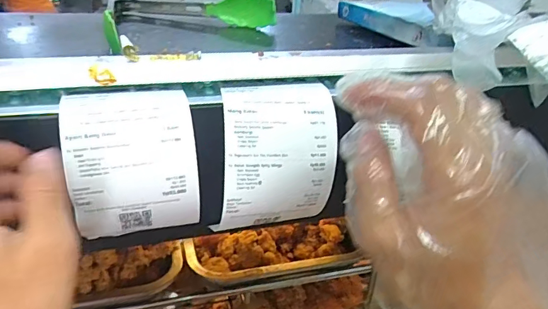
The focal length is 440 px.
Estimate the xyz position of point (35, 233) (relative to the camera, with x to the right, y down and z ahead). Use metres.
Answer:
(-0.106, 0.035, 0.198)

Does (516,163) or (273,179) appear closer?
(516,163)

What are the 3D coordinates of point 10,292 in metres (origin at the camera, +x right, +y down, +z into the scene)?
(-0.111, 0.058, 0.186)

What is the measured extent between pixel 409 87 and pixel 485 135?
4.1 centimetres

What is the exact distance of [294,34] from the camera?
62.1 centimetres

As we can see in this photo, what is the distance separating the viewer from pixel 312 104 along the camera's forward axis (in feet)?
1.018

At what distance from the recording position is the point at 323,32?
602mm

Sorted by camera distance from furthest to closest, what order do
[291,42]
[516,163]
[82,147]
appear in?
[291,42] → [82,147] → [516,163]

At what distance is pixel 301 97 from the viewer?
312mm

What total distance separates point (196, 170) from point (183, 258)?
0.204 meters

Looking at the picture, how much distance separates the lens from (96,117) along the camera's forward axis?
0.900ft

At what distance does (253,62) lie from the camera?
32.4 cm

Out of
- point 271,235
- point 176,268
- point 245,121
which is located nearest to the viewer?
point 245,121

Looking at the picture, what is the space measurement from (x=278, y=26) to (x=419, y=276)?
48.7cm

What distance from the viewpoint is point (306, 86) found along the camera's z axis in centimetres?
32.1

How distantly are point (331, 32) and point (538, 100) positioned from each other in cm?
29.4

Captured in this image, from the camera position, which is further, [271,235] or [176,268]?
[271,235]

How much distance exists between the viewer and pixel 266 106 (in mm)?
302

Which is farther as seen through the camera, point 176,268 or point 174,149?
point 176,268

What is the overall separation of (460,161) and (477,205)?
20 mm

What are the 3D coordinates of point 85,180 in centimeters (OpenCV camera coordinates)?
(-11.4, 1.6, 27.0)

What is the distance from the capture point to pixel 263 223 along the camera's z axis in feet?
1.069

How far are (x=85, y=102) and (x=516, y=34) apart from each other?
1.067 feet
